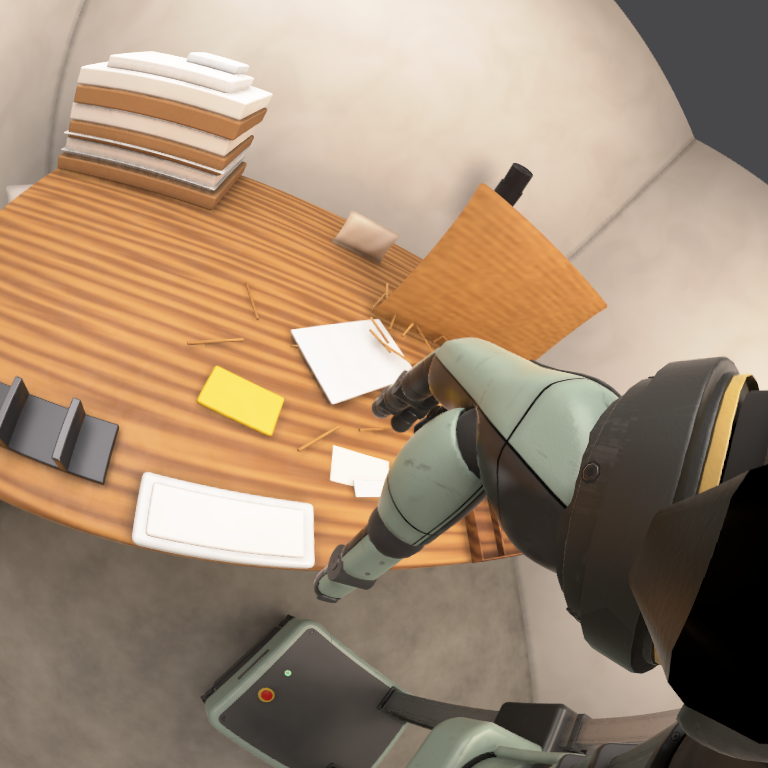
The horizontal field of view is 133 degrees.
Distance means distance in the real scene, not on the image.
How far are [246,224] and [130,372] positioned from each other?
0.611 metres

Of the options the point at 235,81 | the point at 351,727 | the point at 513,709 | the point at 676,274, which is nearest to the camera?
the point at 513,709

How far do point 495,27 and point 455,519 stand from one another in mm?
1879

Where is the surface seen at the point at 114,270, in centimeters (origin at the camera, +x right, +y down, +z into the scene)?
(-58.7, -24.7, 52.0)

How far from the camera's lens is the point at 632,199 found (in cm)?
151.6

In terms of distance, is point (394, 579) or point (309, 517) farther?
point (394, 579)

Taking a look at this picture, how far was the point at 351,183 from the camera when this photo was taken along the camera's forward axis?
4.923 feet

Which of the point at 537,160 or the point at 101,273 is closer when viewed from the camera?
the point at 101,273

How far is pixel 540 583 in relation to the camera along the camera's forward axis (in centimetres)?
151.8

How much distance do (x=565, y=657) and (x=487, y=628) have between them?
1.728 feet

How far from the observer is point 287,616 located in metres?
0.914

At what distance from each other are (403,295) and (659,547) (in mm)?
906

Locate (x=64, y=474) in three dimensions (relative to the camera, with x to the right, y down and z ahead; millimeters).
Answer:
(-469, 133, 309)

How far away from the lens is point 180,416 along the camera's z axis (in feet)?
1.575

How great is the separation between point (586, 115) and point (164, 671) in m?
3.039

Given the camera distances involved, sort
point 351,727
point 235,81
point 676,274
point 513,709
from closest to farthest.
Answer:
point 513,709 < point 235,81 < point 351,727 < point 676,274

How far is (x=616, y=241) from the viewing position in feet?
5.315

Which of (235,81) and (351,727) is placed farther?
(351,727)

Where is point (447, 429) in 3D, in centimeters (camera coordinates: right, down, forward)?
(1.8, 1.3, 9.0)

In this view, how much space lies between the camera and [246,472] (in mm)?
501

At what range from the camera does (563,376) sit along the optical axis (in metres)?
0.073

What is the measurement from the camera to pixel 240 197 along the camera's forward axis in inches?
36.22

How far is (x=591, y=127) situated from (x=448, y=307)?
1.565m
